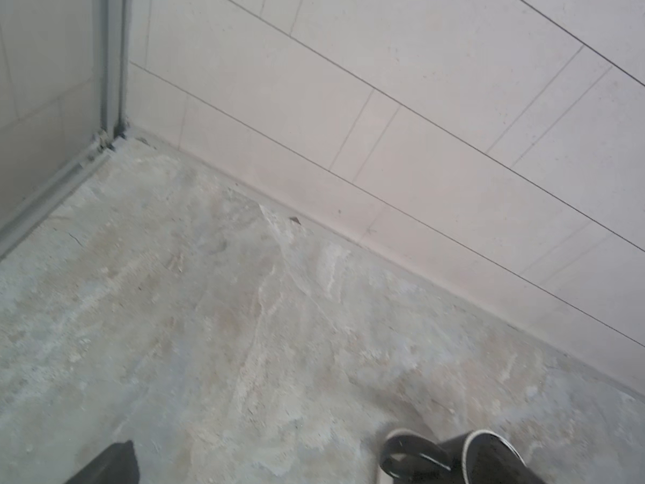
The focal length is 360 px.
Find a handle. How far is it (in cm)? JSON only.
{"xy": [406, 444], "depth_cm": 31.3}
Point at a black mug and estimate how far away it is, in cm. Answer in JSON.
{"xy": [427, 467], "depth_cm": 31.5}
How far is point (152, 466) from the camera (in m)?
0.294
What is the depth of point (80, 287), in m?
0.350
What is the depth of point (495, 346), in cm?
55.3
